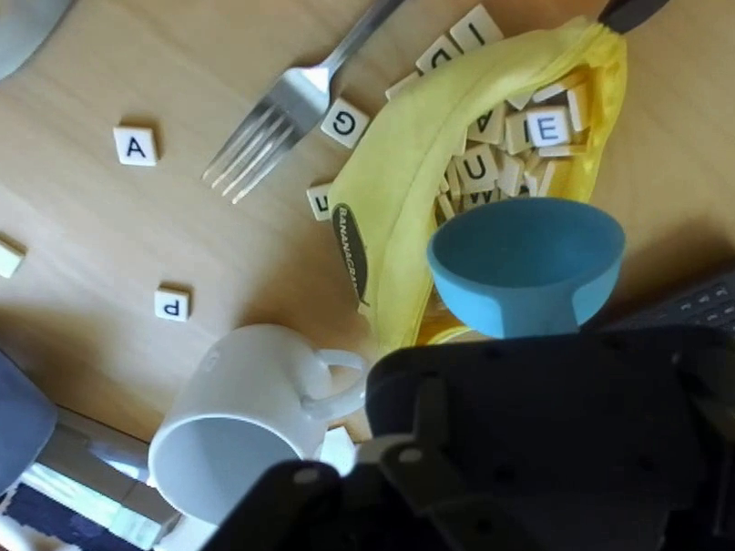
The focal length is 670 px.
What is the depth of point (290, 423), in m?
0.33
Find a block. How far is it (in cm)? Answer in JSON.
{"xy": [547, 127], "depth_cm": 31.5}
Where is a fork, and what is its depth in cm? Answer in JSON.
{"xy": [302, 91], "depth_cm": 32.7}
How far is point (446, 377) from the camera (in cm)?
15.9
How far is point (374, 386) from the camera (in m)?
0.17
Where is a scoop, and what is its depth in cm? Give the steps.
Location: (525, 246)
Opposite edges: (432, 274), (622, 261)
Span in pixels = sqrt((622 - 432)^2 + (274 - 261)^2) = 190 px
Physical span: about 5.9 cm
Depth = focal length * physical span / span in pixels = 670 * 5.9 / 190 = 20.8 cm
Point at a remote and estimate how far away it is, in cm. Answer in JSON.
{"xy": [730, 291], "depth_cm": 35.4}
